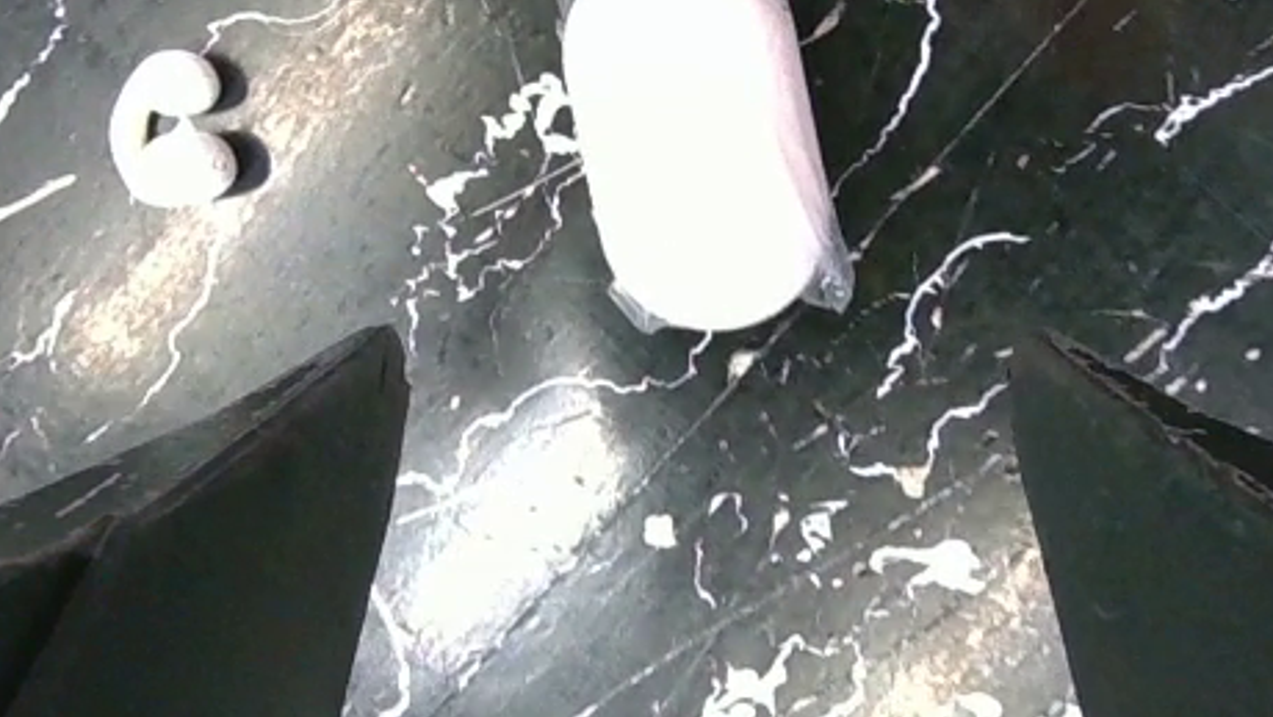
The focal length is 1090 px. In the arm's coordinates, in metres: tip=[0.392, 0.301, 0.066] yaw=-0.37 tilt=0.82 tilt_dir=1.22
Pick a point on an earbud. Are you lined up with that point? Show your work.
Earbud: at (186, 167)
Spot straight below the gripper: (705, 312)
Error right in the picture ≈ -0.092 m
Error up in the picture ≈ 0.025 m
Picture right, in the arm's axes = (cos(yaw), sin(yaw)) = (cos(-0.37), sin(-0.37)) = (0.932, -0.362)
Picture up, in the arm's axes = (-sin(yaw), cos(yaw)) = (0.362, 0.932)
Move = error right * picture right + error up * picture up = -0.092 * (0.932, -0.362) + 0.025 * (0.362, 0.932) = (-0.077, 0.057) m
New position = tip + move = (0.392, 0.301) + (-0.077, 0.057) = (0.315, 0.358) m
Length of the move = sqrt((-0.077)^2 + 0.057^2) = 0.096 m
Lined up (within 0.02 m)? 0.096 >= 0.02, so no
